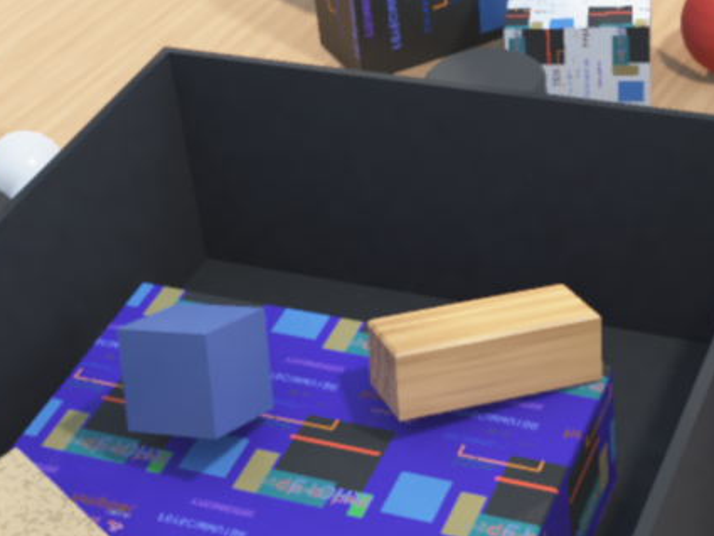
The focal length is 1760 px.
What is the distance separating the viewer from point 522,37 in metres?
0.860

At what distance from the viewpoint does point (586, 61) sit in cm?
86.3

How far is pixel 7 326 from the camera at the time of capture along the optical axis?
28.70 inches

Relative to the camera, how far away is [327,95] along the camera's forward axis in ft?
2.606

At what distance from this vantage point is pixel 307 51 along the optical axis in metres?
1.058

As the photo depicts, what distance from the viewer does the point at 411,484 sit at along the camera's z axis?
2.092 ft

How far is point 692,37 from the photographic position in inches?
37.98

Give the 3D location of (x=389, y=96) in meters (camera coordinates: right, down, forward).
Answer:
(0.015, -0.076, 0.781)

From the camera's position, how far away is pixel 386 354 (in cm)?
65.0

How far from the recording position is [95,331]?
795mm
